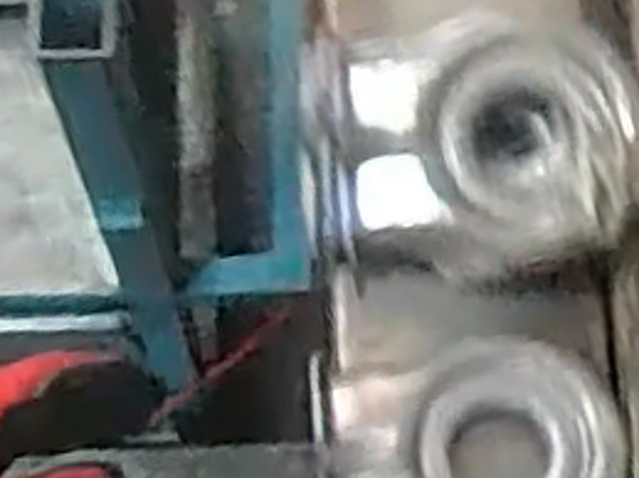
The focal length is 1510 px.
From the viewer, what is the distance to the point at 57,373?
56.0 cm

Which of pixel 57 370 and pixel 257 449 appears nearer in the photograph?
pixel 57 370

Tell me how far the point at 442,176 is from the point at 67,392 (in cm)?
16.5

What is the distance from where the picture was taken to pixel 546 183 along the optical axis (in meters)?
0.61

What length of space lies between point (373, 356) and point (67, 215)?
1.606ft

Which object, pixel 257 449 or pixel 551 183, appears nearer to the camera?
pixel 551 183

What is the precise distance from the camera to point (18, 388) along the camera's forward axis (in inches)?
21.69

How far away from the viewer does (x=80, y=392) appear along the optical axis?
1.868ft

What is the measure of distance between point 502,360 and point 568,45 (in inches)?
5.02

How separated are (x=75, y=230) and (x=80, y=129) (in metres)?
0.22

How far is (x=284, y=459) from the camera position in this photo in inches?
51.06

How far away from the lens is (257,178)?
42.29 inches

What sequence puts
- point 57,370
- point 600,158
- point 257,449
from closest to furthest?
1. point 600,158
2. point 57,370
3. point 257,449

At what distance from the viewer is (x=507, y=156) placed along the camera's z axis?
0.61m

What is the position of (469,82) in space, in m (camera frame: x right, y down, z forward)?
(0.057, -0.060, 0.576)

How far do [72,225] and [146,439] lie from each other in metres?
0.33

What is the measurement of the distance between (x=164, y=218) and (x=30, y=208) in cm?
9.4

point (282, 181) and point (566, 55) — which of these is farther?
point (282, 181)

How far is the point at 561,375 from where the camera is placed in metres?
0.60

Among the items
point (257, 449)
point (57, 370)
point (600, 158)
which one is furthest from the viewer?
point (257, 449)

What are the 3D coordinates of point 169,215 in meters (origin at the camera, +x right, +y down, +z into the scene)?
(-0.107, -0.017, 1.075)

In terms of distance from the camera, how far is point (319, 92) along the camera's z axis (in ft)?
1.99

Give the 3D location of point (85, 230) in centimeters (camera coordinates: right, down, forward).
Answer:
(-16.5, -0.6, 106.4)
